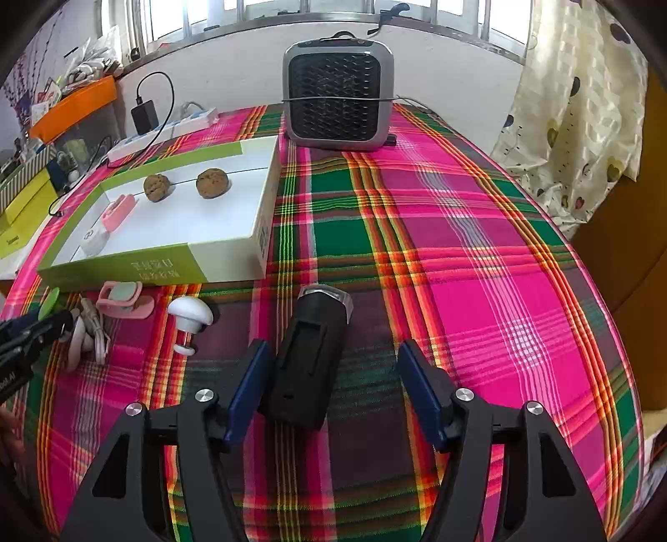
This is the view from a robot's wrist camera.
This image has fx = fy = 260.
distance from camera to the grey heater at pixel x=339, y=94 (m): 0.208
distance from camera to the black torch-like cylinder at pixel x=311, y=359 (m): 0.104
distance from camera to the white mushroom knob at pixel x=190, y=315 (m): 0.114
width (the black torch-like cylinder at pixel x=311, y=359) (m): 0.027
Euclidean the white mushroom knob at pixel x=190, y=315–the grey heater at pixel x=339, y=94 (m): 0.236
